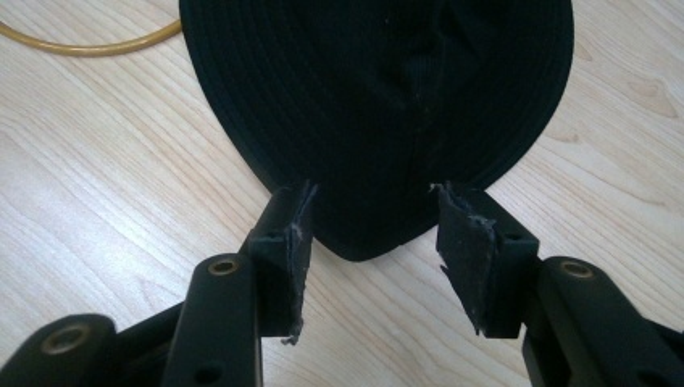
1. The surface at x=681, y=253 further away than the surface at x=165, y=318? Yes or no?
Yes
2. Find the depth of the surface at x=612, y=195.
21.5 centimetres
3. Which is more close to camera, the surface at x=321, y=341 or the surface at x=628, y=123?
The surface at x=321, y=341
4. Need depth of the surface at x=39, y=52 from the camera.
19.3 centimetres
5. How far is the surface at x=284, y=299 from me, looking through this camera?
7.6 centimetres
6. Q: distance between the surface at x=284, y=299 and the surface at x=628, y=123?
26.2 centimetres
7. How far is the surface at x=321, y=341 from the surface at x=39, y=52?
21.9 centimetres
